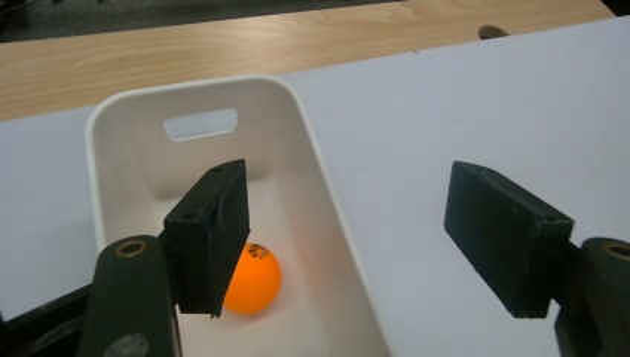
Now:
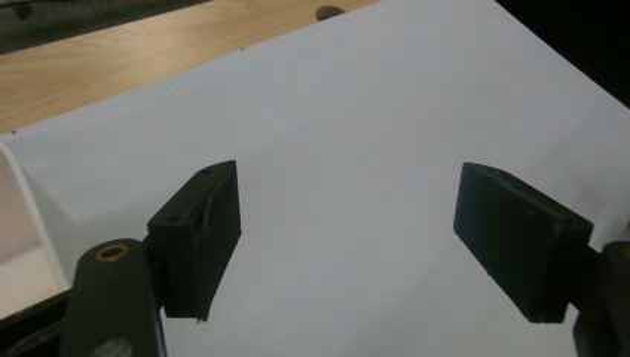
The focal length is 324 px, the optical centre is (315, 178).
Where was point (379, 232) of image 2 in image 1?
hidden
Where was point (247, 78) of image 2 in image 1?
[417, 79]
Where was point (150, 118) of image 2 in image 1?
[332, 96]
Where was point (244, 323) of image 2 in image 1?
[397, 302]
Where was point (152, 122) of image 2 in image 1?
[333, 100]
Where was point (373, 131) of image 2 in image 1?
[532, 156]
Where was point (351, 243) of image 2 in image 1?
hidden
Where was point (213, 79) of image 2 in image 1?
[387, 74]
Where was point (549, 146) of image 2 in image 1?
out of view
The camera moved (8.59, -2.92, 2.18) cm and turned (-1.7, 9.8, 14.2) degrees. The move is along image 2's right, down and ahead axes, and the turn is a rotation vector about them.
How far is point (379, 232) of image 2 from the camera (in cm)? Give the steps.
In image 1: hidden, so can't triangulate
Depth: about 26.9 cm
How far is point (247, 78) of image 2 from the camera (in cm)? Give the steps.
In image 1: (417, 79)
Lens distortion: small
Without the rotation = (417, 79) rotated by (1.7, -9.8, -14.2) degrees = (332, 57)
Disparity in x = 332 - 247 = 85 px
Pixels from centre = 332 - 315 = 17 px
Depth = (focal length * move right - pixels from centre * move ahead) / disparity = (324 * 8.59 - 17 * 2.18) / 85 = (2783.16 - 37.06) / 85 = 2746.1 / 85 = 32.3 cm
